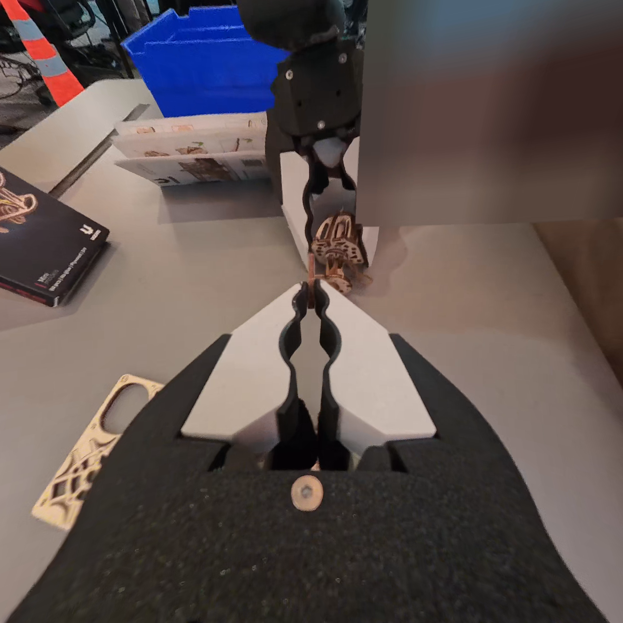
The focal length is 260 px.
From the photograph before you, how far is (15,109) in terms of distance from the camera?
6.896 feet

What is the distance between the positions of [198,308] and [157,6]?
376.7 cm

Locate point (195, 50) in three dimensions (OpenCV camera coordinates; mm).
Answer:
(-158, -355, 355)

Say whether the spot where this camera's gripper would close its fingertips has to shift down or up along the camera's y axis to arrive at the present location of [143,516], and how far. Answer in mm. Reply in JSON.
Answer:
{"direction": "down", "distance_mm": 51}

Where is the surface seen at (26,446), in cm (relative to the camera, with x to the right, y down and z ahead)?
(-19.9, 9.4, 18.3)

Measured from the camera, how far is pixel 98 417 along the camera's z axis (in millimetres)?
187

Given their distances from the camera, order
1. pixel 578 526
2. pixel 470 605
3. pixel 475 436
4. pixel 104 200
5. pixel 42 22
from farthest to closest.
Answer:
pixel 42 22 > pixel 104 200 > pixel 578 526 > pixel 475 436 > pixel 470 605

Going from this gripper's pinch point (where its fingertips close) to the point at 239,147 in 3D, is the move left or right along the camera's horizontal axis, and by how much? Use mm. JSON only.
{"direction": "left", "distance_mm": 76}

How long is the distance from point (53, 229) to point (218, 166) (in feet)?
0.55

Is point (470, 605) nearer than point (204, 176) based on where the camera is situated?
Yes

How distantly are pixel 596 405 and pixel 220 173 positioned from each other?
1.326ft

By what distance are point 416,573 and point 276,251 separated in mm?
266

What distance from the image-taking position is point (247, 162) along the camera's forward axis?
0.910 ft

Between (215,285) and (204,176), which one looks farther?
(204,176)

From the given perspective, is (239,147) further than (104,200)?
No

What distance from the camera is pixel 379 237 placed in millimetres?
284

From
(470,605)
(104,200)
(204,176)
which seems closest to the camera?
(470,605)

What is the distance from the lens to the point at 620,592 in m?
0.14

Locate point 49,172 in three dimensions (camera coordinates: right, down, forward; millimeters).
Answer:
(-380, -202, 380)

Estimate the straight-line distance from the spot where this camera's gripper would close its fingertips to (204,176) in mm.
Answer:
259

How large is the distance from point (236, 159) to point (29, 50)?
1.85 meters

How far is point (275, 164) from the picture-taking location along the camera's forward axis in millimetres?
223

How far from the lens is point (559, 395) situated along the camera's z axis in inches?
7.43

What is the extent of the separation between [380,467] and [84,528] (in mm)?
58

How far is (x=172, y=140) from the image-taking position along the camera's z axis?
0.27 m

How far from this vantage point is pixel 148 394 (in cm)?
20.0

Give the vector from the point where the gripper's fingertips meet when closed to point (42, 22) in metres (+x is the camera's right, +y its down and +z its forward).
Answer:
(-1.718, -1.835, 1.520)
